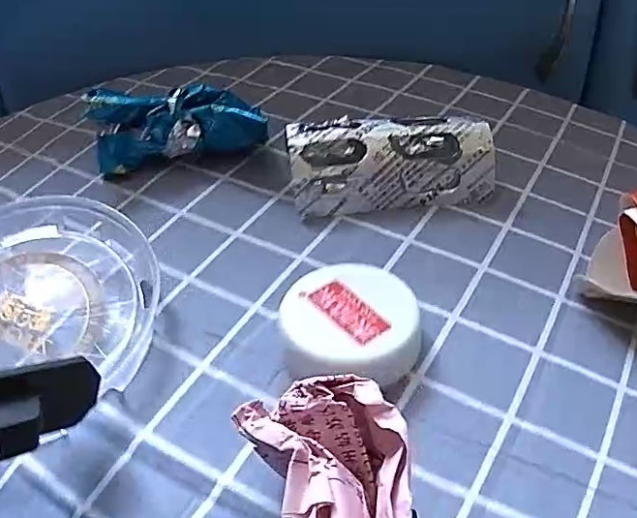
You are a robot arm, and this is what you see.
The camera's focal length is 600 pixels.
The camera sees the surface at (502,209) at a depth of 21cm.
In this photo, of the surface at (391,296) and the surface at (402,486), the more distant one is the surface at (391,296).
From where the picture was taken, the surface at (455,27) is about 32cm away.
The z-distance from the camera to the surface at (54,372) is 12cm.
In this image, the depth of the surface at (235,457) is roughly 14cm.
